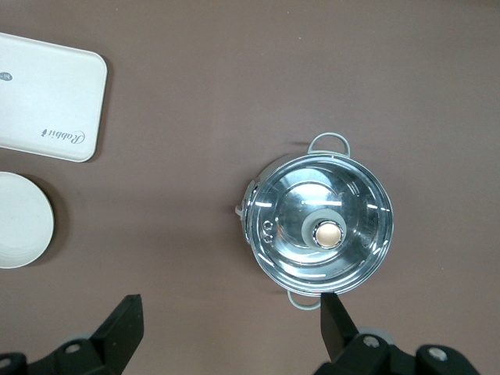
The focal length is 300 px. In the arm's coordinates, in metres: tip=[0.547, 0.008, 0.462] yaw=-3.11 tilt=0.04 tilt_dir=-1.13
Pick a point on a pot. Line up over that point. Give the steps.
Pot: at (315, 212)
Where the gripper would land: (247, 207)
Gap right in the picture ≈ 0.108 m
Gap up in the picture ≈ -0.004 m
Picture right, in the arm's axes = (cos(yaw), sin(yaw)) = (cos(-3.11), sin(-3.11)) = (-1.000, -0.032)
Picture up, in the arm's axes = (-sin(yaw), cos(yaw)) = (0.032, -1.000)
Move = gap right × picture right + gap up × picture up = 0.108 × (-1.000, -0.032) + (-0.004) × (0.032, -1.000) = (-0.108, 0.001) m
Target = tip + move = (0.547, 0.008) + (-0.108, 0.001) = (0.439, 0.009) m
Length of the move = √((-0.108)² + 0.001²) = 0.108 m
Lined up before moving (within 0.02 m)? 0.108 ≥ 0.02, so no
